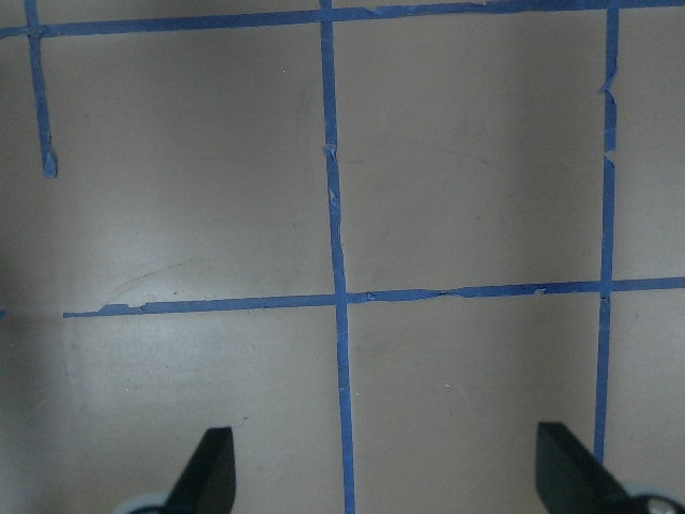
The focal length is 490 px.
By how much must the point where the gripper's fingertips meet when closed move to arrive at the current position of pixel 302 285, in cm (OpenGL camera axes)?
(-5.2, 3.2, -28.3)

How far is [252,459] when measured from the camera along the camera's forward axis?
469 millimetres

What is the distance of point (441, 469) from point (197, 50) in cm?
43.6

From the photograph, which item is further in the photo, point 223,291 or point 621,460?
point 621,460

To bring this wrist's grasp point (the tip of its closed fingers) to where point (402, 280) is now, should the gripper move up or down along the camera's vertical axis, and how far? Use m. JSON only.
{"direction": "up", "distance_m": 0.036}

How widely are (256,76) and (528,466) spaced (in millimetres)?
435

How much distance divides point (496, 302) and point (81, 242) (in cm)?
37.2

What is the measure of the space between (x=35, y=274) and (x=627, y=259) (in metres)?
0.528

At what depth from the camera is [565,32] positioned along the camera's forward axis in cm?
41.1

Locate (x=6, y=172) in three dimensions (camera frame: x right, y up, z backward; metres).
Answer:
(-0.296, 0.070, -0.425)

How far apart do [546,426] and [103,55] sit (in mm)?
433

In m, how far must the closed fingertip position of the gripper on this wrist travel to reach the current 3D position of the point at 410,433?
0.328

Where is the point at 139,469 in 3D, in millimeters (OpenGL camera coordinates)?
(-199, -205, -469)

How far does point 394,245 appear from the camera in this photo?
0.438m

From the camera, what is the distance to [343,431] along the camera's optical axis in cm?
46.5

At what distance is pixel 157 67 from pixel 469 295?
332mm

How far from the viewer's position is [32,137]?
0.421 m

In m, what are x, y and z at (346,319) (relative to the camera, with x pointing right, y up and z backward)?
(-0.002, -0.060, -0.448)

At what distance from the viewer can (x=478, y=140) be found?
42.5cm

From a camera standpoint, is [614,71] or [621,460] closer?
[614,71]

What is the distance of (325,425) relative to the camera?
1.522 feet

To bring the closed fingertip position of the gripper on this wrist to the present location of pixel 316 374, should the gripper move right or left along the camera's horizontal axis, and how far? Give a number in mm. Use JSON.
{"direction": "left", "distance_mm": 41}

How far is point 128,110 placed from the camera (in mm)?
418

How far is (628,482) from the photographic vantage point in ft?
1.560

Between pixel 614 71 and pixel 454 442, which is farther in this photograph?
pixel 454 442
